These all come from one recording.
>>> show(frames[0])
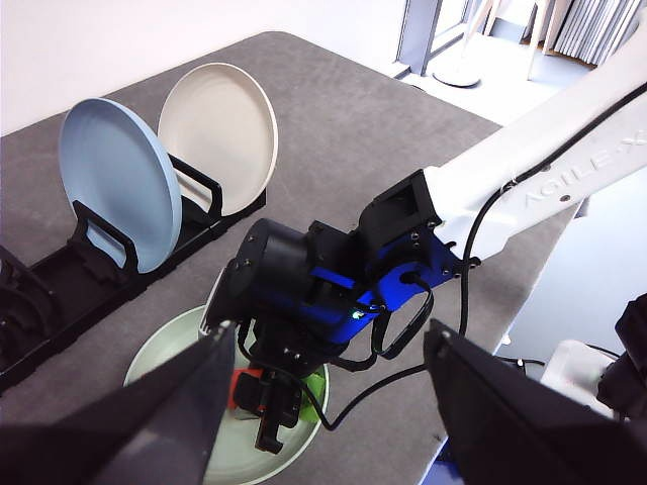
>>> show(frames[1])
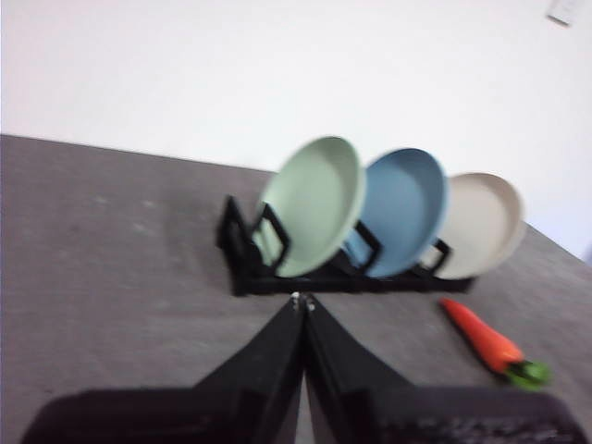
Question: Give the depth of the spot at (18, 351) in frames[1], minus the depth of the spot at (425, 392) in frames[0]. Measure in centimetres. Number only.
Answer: -13.5

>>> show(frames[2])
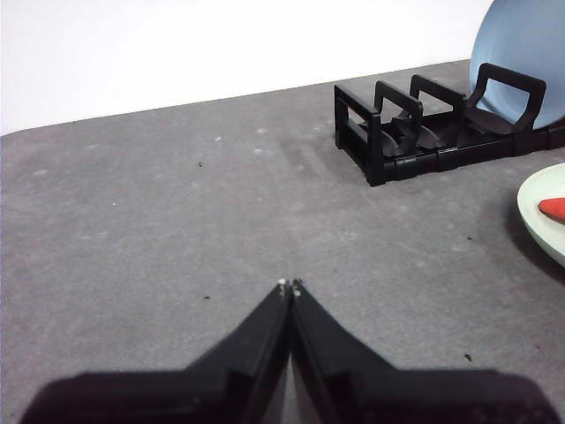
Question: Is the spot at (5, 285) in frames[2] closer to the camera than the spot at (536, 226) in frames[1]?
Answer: Yes.

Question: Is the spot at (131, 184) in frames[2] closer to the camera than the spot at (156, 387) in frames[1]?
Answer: No.

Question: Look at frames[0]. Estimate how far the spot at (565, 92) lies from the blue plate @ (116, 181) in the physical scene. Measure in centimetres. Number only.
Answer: 49.5

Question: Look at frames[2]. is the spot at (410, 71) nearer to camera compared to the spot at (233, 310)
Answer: No.

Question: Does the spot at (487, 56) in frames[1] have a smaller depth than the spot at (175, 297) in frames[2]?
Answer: No.

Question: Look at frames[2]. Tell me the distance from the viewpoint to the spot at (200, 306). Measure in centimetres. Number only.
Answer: 30.3

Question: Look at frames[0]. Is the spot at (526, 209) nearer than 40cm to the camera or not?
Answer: Yes.

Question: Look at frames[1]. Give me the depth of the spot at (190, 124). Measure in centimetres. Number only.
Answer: 81.1

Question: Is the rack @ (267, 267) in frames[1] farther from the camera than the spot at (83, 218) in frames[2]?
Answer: Yes.

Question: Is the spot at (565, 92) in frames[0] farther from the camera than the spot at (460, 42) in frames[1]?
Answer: No.

